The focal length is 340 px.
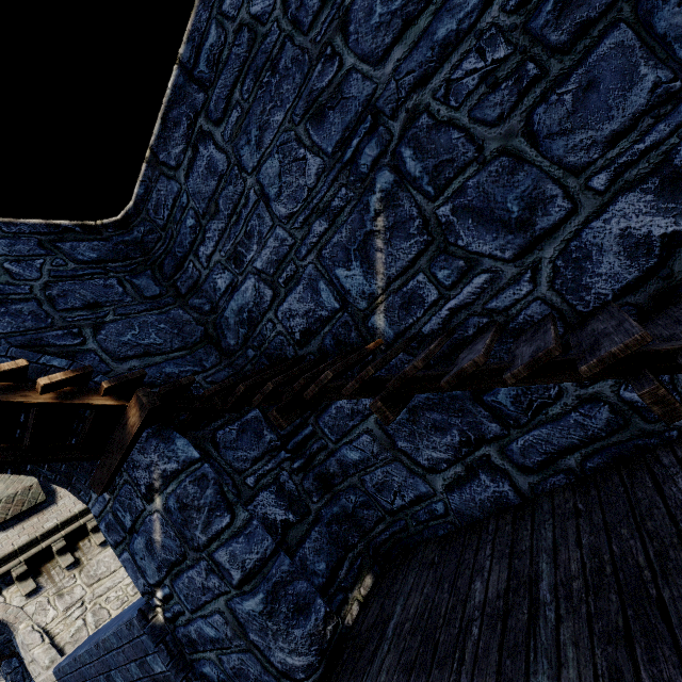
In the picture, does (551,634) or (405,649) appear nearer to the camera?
(551,634)

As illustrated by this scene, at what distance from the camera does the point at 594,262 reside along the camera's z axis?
8.18 ft

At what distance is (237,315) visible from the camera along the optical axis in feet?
14.6

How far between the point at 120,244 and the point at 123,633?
5134mm

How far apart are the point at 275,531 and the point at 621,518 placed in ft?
9.97

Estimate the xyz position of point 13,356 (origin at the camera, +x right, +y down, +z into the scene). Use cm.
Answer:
(-299, 14, 311)

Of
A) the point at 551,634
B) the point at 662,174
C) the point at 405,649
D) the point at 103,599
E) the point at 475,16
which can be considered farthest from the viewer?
the point at 103,599

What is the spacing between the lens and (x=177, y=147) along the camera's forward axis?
423cm

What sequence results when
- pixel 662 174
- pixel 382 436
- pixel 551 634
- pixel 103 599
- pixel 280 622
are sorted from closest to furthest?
pixel 551 634
pixel 662 174
pixel 280 622
pixel 382 436
pixel 103 599

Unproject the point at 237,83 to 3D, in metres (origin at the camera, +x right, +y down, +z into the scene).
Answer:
(-1.09, -2.71, 3.59)

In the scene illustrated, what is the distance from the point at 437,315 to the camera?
10.4 ft

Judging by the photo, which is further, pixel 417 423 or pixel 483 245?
pixel 417 423

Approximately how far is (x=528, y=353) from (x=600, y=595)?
1417mm

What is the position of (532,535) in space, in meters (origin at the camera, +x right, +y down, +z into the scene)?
(1.53, 1.56, 2.74)

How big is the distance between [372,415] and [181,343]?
8.59 feet

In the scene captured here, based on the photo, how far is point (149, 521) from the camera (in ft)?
11.7

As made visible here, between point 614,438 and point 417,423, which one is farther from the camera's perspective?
point 417,423

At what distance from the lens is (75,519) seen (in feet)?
37.8

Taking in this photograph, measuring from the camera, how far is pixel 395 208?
10.2ft

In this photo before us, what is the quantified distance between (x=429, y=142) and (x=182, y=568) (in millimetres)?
4648

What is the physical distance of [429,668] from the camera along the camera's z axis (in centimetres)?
236

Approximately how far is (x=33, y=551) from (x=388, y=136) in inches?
586

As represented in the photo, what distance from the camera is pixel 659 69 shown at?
6.89 feet
